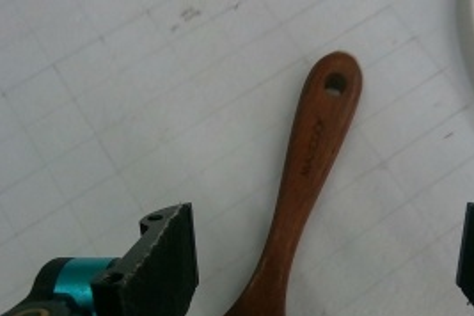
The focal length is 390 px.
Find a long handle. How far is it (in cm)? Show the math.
Pixel: (331, 93)
Endpoints: (260, 304), (344, 53)
Apparent size = √((344 − 260)² + (304 − 53)²) = 265 px
Actual size ≈ 10.8 cm
Depth = focal length × actual size ÷ apparent size = 390 × 10.8 ÷ 265 = 15.9 cm
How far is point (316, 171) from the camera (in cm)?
15.2
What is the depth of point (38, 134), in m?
0.164
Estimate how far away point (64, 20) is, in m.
0.173
